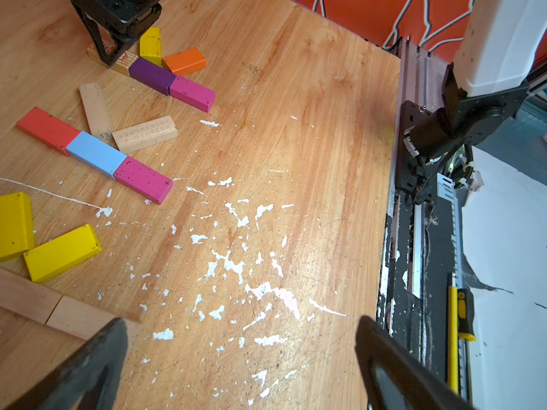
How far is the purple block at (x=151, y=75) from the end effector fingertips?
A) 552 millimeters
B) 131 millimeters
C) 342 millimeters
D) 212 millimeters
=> C) 342 millimeters
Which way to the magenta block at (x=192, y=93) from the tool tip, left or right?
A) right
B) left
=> B) left
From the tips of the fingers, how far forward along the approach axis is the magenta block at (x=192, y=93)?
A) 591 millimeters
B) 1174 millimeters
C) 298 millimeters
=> C) 298 millimeters
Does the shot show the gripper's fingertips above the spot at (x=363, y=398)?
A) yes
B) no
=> A) yes
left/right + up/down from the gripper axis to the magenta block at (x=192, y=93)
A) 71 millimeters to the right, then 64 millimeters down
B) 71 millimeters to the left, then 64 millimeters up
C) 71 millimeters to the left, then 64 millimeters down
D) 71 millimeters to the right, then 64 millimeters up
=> B) 71 millimeters to the left, then 64 millimeters up
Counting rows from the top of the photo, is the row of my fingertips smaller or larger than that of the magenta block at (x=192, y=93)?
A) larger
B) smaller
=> A) larger
